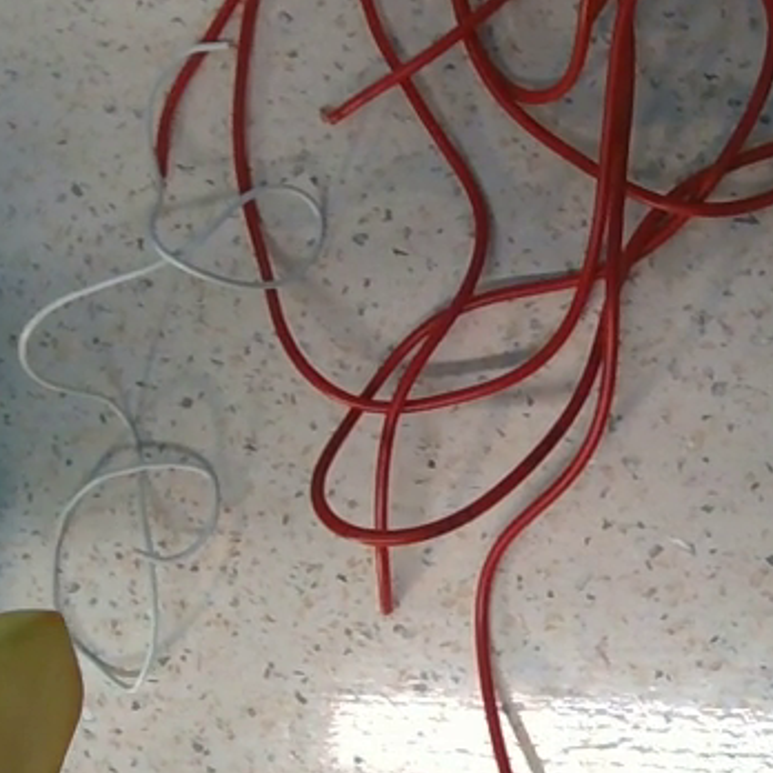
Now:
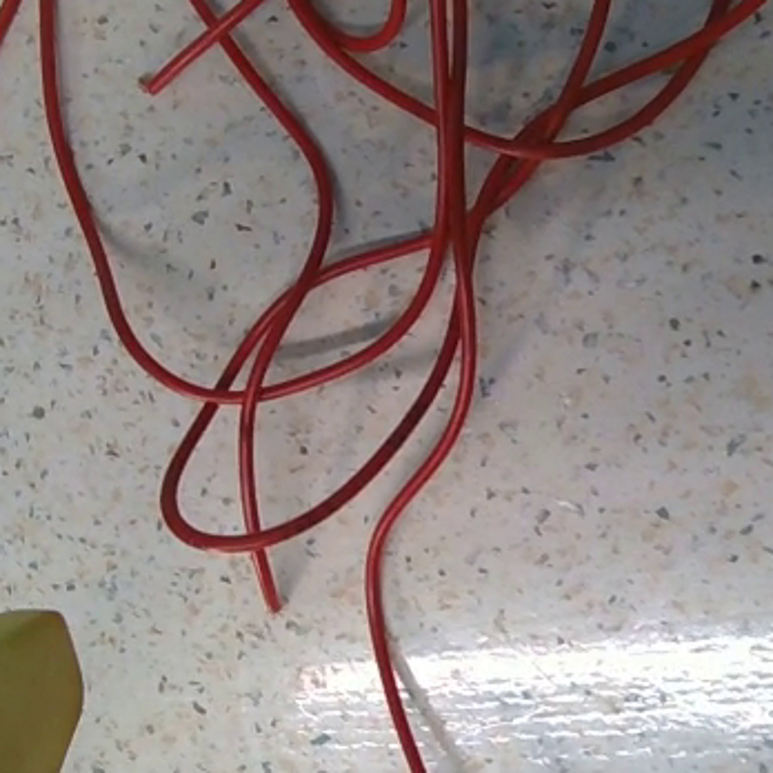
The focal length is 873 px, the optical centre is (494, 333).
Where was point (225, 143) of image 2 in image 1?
[392, 174]
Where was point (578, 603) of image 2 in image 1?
[680, 638]
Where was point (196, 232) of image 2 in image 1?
[355, 252]
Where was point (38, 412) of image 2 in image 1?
[186, 401]
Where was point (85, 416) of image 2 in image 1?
[229, 410]
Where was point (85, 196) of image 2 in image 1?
[256, 209]
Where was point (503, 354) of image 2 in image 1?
[632, 393]
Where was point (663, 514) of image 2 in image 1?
[772, 562]
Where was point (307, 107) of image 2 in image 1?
[473, 149]
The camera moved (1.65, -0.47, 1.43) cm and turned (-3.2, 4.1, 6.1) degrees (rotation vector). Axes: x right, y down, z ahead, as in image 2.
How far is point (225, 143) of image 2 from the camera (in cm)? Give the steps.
Same point in image 1: (392, 174)
Lens distortion: small
Without the rotation = (392, 174) rotated by (3.2, -4.1, -6.1) degrees = (307, 136)
Disparity in x = 307 - 225 = 82 px
Pixels from centre = 307 - 494 = -187 px
Depth = (focal length * move right - pixels from centre * move ahead) / disparity = (873 * 1.65 - (-187) * 1.43) / 82 = (1440.45 - (-267.41)) / 82 = 1707.86 / 82 = 20.8 cm
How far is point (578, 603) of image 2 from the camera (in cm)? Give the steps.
Same point in image 1: (680, 638)
Lens distortion: small
Without the rotation = (680, 638) rotated by (3.2, -4.1, -6.1) degrees = (641, 563)
Disparity in x = 641 - 578 = 63 px
Pixels from centre = 641 - 494 = 147 px
Depth = (focal length * move right - pixels from centre * move ahead) / disparity = (873 * 1.65 - 147 * 1.43) / 63 = (1440.45 - 210.21) / 63 = 1230.24 / 63 = 19.5 cm
